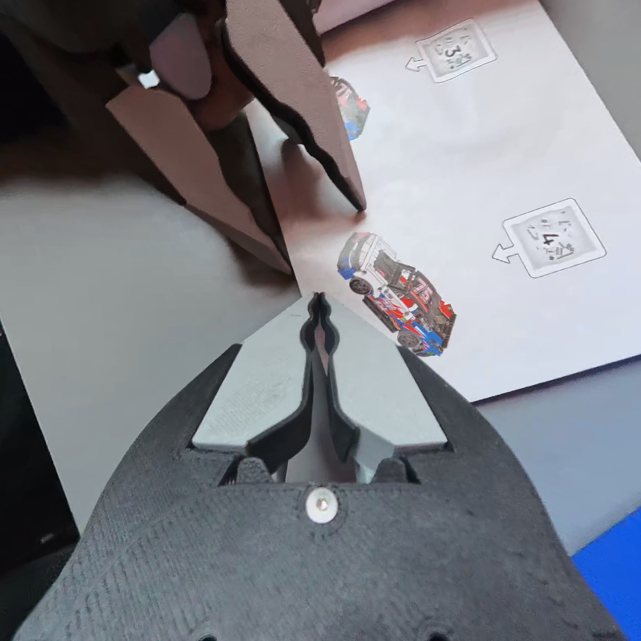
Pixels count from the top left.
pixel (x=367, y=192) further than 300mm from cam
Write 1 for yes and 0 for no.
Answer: 0
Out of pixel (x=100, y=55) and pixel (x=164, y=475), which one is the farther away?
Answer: Pixel (x=100, y=55).
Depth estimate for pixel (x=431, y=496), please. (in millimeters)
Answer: 51mm.
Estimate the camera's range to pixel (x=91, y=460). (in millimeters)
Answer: 161mm.
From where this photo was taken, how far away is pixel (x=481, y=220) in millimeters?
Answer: 151mm.
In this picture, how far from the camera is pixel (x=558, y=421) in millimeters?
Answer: 132mm.
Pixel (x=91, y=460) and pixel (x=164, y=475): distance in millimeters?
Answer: 155mm.
